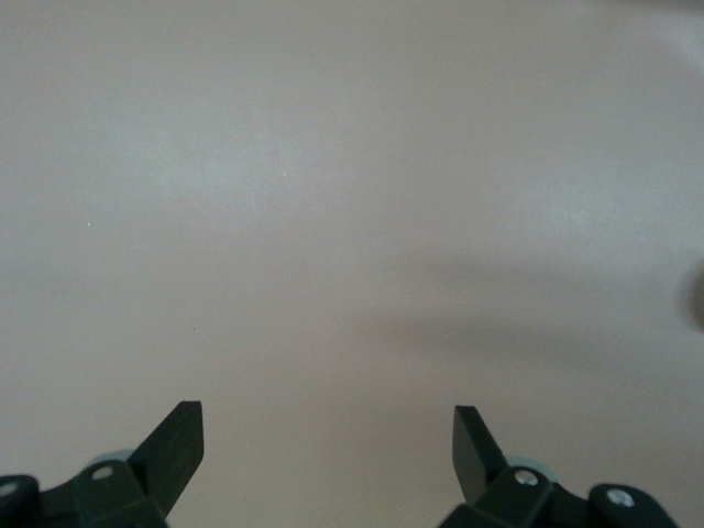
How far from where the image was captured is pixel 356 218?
0.59m

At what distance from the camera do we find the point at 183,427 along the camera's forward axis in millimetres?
135

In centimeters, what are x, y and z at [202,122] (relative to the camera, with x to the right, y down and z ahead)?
(-21.0, -20.1, 58.4)

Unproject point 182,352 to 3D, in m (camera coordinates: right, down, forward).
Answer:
(-0.253, 0.122, 0.620)

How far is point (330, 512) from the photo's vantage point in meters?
0.65

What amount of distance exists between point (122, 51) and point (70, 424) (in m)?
0.54

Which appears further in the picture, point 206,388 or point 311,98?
point 206,388

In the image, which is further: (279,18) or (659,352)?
(659,352)

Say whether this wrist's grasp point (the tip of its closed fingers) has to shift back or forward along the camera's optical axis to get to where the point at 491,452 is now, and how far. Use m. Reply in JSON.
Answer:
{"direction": "back", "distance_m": 0.046}

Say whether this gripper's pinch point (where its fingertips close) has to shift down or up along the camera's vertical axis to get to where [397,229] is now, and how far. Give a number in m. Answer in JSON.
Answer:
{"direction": "up", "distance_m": 0.117}

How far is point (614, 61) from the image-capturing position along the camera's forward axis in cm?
56.8

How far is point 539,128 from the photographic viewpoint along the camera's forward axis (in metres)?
0.58

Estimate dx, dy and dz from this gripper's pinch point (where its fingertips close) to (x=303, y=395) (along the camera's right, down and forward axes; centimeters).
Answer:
(-6.7, 12.4, 46.0)

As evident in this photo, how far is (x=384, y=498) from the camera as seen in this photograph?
64.1 cm

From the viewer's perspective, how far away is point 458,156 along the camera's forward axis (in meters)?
0.58

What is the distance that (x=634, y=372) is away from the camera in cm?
61.3

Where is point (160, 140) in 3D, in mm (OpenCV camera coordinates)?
(-271, -178, 587)

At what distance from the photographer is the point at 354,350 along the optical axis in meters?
0.62

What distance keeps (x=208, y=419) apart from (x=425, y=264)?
393 mm

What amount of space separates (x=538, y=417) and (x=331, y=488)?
326 millimetres

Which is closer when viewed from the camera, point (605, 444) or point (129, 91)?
point (129, 91)

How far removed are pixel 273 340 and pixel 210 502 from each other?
275mm

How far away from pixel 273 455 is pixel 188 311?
24.9cm

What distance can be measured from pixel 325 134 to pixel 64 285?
0.43 meters

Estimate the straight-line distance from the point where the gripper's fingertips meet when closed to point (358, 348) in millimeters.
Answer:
454
